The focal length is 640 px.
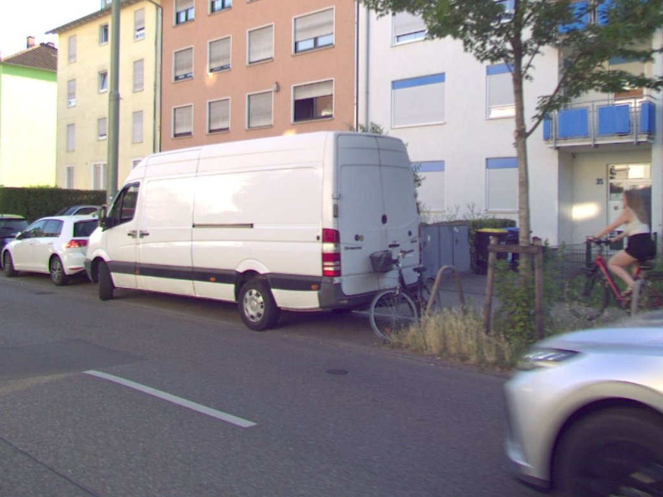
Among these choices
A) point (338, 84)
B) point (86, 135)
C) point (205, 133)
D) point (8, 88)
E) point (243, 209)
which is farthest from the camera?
point (8, 88)

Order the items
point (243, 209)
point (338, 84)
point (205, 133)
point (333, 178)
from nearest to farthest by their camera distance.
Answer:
point (333, 178)
point (243, 209)
point (338, 84)
point (205, 133)

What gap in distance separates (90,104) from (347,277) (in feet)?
112

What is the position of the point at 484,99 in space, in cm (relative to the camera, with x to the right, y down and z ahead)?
(481, -453, 1967)

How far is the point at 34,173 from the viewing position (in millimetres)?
48375

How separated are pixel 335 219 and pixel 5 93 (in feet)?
153

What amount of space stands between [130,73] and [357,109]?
1672cm

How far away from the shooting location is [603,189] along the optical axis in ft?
60.5

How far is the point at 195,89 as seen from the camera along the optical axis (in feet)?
99.5

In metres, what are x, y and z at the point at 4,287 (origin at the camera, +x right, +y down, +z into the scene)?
(-7.34, 0.84, 14.64)

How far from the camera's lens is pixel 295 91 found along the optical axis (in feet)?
84.1

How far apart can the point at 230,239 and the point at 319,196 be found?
177 centimetres

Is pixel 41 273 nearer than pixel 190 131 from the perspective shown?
Yes

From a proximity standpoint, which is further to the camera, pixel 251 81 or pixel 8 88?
pixel 8 88

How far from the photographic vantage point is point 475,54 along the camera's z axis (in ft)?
22.2

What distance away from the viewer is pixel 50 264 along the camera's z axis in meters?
14.1

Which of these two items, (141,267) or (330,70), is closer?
(141,267)

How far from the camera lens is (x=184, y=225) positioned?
387 inches

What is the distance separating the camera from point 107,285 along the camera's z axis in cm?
1161

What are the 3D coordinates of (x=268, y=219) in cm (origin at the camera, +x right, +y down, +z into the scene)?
(-84, -37, 855)

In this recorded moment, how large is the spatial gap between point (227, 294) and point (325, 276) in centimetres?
192

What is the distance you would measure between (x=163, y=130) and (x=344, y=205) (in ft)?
86.5

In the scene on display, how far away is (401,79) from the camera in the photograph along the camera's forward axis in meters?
21.8
